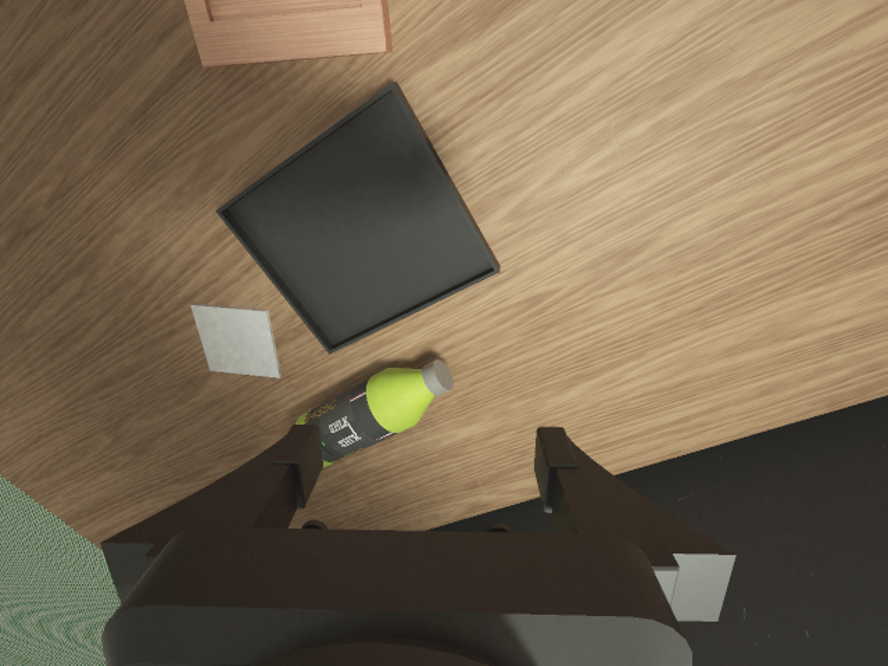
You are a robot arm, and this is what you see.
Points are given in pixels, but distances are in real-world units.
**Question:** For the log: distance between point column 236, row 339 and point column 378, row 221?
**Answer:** 19.9 cm.

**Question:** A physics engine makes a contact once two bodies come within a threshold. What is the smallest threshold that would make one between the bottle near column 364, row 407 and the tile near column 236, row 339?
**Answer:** 4.4 cm.

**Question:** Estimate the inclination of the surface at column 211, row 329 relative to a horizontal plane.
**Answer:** 0 degrees.

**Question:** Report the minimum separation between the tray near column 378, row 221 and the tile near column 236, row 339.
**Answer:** 3.3 cm.

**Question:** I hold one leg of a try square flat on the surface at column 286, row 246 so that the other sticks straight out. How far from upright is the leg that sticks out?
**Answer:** 0 degrees.

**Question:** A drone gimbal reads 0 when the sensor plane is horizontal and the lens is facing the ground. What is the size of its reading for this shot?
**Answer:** 32 degrees.

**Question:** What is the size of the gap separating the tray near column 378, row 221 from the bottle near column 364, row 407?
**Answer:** 3.5 cm.

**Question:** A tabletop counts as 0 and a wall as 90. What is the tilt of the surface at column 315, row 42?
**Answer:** 0 degrees.

